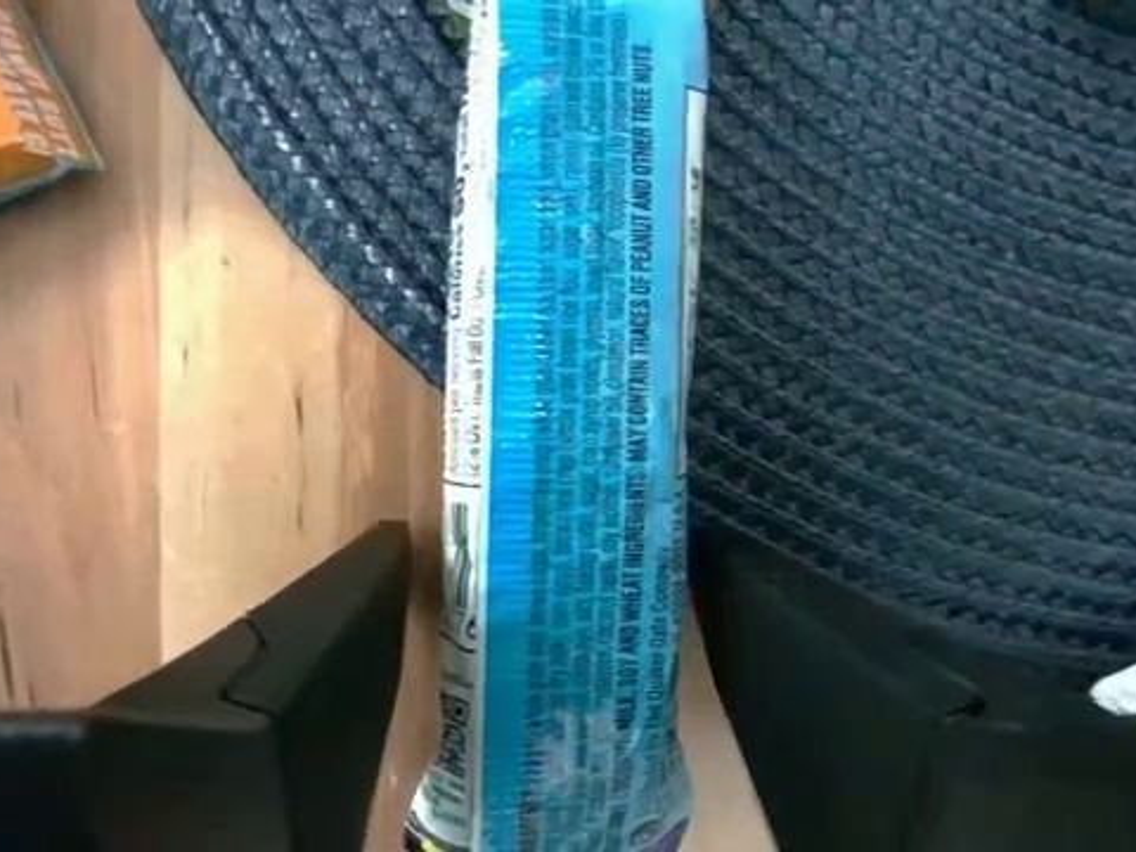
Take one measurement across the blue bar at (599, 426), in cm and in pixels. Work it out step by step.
True span ≈ 2.8 cm
Opposite edges: (446, 423), (685, 428)
Apparent span = √((685 - 446)² + (428 - 423)²) = 239 px
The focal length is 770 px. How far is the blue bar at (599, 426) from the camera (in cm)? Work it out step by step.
Distance from the camera = focal length · true span / apparent span = 770 · 2.8 / 239 = 9.0 cm
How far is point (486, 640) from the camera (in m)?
0.088
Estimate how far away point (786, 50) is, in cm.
10.7
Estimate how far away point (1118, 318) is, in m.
0.109
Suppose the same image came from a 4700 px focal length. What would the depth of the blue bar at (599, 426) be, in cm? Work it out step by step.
Distance from the camera = focal length · true span / apparent span = 4700 · 2.8 / 239 = 55.1 cm
